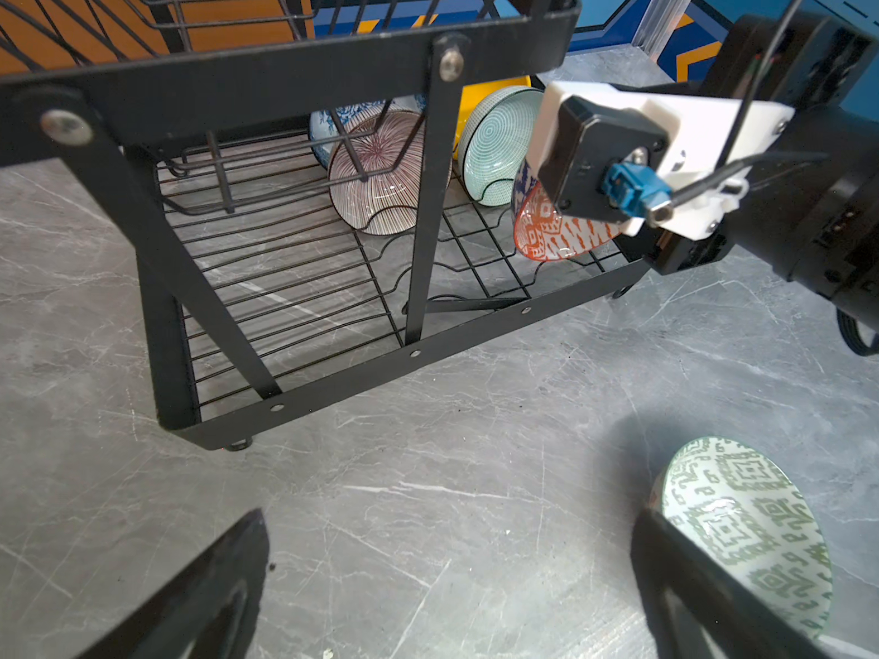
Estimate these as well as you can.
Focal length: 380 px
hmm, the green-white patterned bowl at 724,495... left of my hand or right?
right
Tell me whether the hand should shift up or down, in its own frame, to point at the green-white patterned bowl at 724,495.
down
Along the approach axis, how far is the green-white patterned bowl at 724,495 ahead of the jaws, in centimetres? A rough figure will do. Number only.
14
